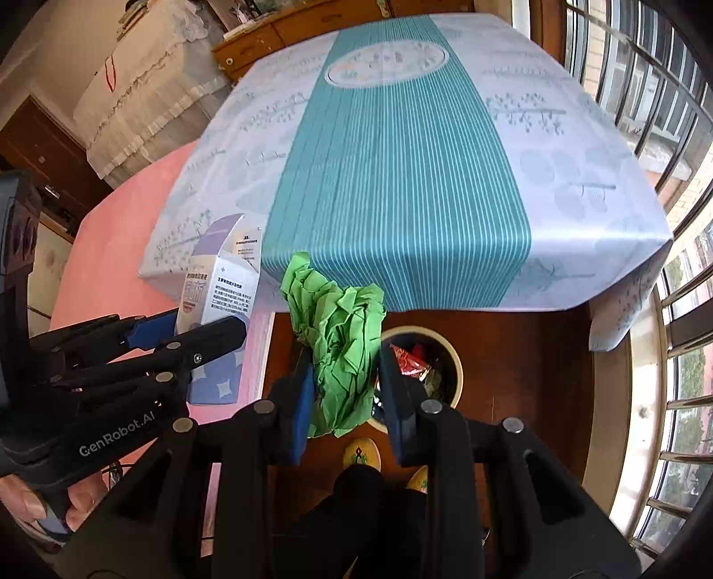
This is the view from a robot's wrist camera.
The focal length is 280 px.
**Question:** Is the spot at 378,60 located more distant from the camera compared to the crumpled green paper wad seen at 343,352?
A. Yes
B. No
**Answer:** A

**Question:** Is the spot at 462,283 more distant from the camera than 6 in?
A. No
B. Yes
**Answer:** B

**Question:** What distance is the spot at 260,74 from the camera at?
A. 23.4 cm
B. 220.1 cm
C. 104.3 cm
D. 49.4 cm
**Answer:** D

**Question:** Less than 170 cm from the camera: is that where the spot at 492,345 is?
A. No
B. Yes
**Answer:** B

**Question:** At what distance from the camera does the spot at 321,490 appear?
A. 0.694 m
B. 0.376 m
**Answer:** A

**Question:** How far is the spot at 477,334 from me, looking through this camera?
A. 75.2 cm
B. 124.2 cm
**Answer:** A

